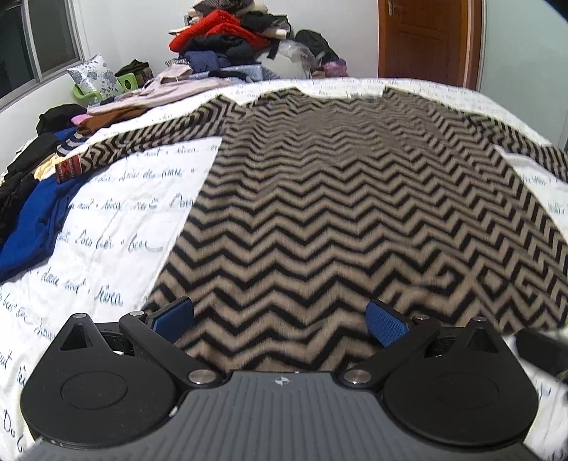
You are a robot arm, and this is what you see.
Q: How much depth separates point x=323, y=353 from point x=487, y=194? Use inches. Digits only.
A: 3.5
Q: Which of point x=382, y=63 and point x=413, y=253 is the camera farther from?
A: point x=382, y=63
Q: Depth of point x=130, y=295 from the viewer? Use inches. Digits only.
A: 8.1
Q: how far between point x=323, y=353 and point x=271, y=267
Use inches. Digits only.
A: 3.2
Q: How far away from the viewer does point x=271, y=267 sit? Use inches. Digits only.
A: 8.2
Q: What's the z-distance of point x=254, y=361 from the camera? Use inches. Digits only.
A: 6.1
